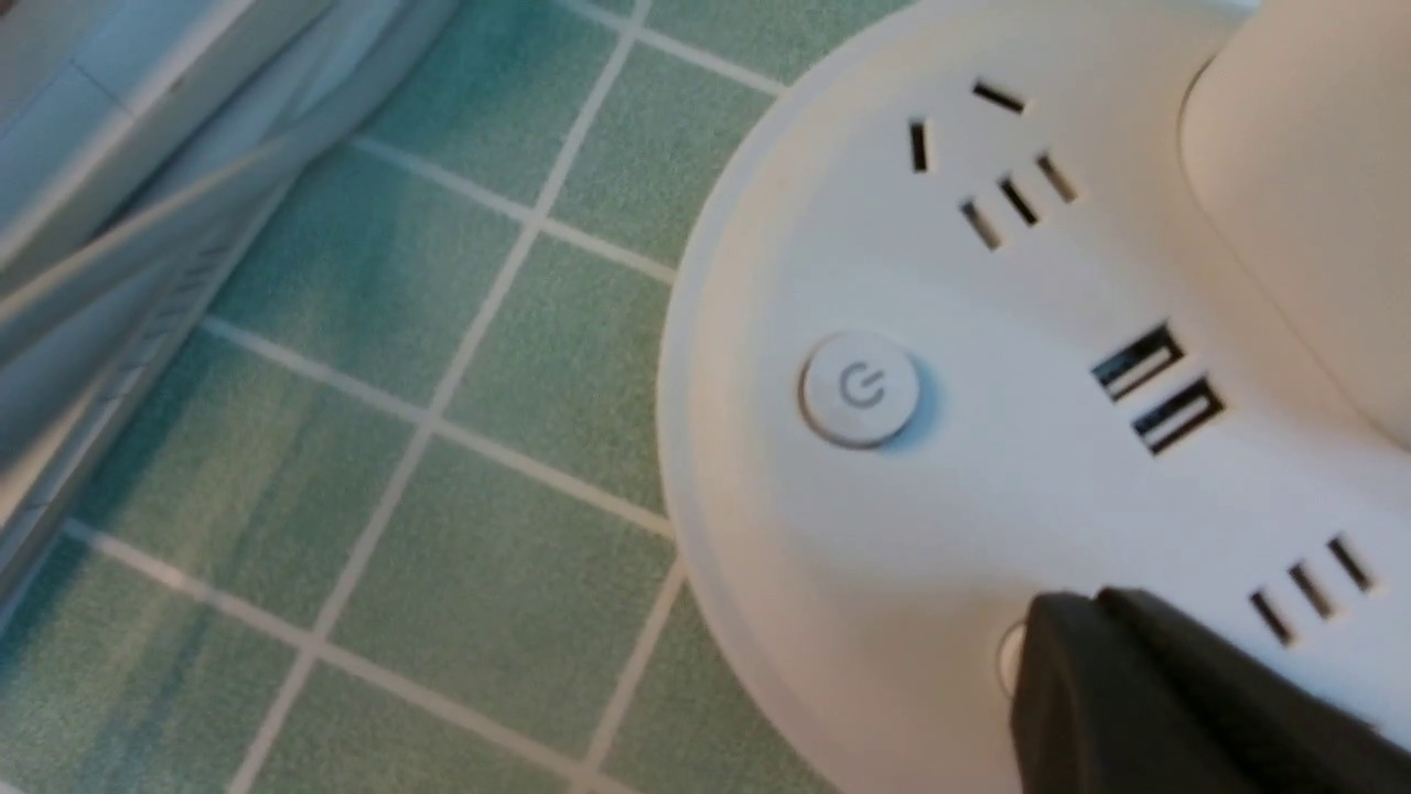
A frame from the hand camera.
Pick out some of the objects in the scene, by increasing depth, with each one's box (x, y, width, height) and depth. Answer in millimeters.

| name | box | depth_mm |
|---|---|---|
| white round power strip | [658, 0, 753, 794] | 134 |
| gray cable | [0, 0, 460, 369] | 138 |

